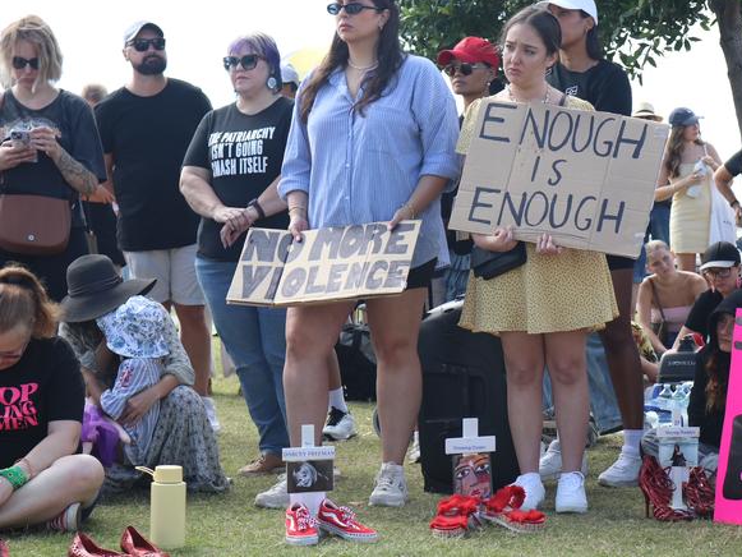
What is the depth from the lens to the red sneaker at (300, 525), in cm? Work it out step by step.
Edges: (301, 504), (301, 546)
True size across the view ≈ 14.3 cm
Apparent size = 546 - 504 = 42 px
Focal length ≈ 2940 px
Depth = focal length · true size / apparent size = 2940 · 14.3 / 42 = 1001.0 cm
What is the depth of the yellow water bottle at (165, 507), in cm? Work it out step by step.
Edges: (159, 465), (174, 549)
True size across the view ≈ 29.4 cm
Apparent size = √((174 - 159)² + (549 - 465)²) = 85 px
Depth = focal length · true size / apparent size = 2940 · 29.4 / 85 = 1016.9 cm
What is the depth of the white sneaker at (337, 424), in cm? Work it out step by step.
Edges: (334, 407), (334, 441)
True size across the view ≈ 18.4 cm
Apparent size = 441 - 407 = 34 px
Depth = focal length · true size / apparent size = 2940 · 18.4 / 34 = 1591.1 cm
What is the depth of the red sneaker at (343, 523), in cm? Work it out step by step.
Edges: (317, 511), (377, 537)
True size across the view ≈ 22.7 cm
Apparent size = √((377 - 317)² + (537 - 511)²) = 65 px
Depth = focal length · true size / apparent size = 2940 · 22.7 / 65 = 1026.7 cm
